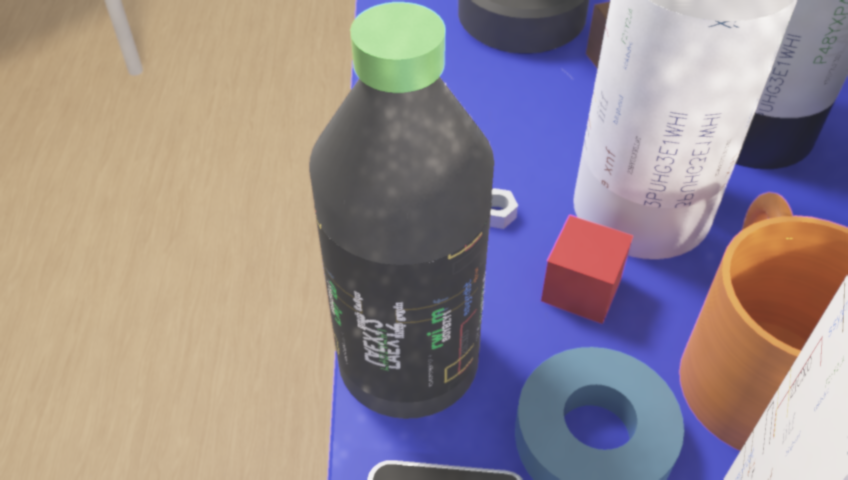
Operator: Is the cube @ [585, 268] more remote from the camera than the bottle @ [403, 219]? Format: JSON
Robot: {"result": true}
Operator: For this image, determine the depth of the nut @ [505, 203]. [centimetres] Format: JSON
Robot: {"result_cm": 47}
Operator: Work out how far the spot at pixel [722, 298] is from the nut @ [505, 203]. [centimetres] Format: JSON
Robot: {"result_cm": 15}
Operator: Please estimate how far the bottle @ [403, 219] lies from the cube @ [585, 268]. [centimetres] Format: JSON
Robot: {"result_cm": 15}
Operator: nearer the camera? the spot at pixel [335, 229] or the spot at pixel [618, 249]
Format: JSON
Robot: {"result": "spot at pixel [335, 229]"}
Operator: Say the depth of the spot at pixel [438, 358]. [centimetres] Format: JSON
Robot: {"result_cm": 36}
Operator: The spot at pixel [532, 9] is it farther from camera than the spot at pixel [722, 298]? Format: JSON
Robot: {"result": true}
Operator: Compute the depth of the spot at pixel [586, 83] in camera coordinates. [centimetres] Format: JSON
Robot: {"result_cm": 55}
